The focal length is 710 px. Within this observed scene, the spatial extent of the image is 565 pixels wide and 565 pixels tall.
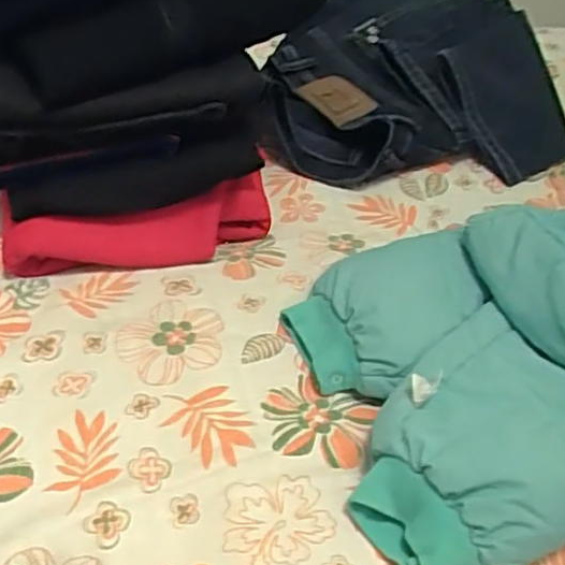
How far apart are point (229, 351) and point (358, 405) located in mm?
112

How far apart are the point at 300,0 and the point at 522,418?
386mm

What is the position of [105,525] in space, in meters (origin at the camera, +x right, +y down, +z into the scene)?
(-0.118, 0.163, 0.473)

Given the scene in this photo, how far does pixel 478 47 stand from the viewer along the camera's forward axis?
760mm

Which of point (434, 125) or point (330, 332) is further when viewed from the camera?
point (434, 125)

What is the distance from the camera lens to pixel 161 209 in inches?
24.96

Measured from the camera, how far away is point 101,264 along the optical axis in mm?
632

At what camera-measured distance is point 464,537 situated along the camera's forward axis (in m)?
0.454

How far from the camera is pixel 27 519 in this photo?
47.0cm

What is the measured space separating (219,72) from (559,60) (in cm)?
50.1

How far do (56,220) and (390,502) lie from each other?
36.5 cm

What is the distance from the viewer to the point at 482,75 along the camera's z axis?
0.745 metres

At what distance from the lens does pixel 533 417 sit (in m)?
0.504

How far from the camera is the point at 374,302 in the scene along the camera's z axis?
1.868 ft

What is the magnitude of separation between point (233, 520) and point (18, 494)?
14.8 cm

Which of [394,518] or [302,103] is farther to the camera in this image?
[302,103]

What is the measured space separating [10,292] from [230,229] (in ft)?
0.682

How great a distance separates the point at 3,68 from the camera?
0.570m

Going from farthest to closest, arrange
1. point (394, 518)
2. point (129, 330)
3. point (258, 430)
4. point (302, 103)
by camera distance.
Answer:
point (302, 103) → point (129, 330) → point (258, 430) → point (394, 518)

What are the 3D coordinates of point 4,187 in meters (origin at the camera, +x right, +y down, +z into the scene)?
(-0.243, -0.083, 0.616)

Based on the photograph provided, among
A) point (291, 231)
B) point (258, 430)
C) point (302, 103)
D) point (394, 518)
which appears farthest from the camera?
point (302, 103)

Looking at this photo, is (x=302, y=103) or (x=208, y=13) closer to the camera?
(x=208, y=13)

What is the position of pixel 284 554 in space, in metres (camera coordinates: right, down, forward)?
(0.001, 0.178, 0.466)
